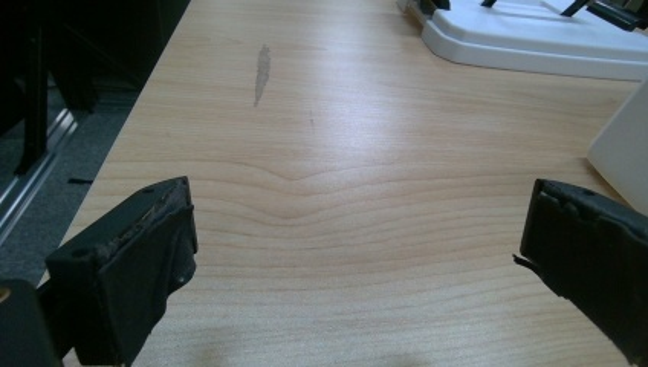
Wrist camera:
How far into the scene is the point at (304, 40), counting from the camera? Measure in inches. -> 10.7
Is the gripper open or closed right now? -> The gripper is open, with its two jaws held wide apart.
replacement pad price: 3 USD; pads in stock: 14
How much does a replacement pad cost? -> A replacement pad costs 3 USD.
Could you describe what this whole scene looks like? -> Two black gripper fingers reach in from the left and right over a light-coloured surface with a visible grain and a dark smudge on it. A white flat object with rounded corners sits at the top right, with some black parts on it, and part of another white object shows at the right edge. On the left, beyond the edge of the surface, there is a dark area with a grey floor.
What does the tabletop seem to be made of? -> It seems to be made of wood or a wood-effect laminate.
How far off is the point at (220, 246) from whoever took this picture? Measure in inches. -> 4.9
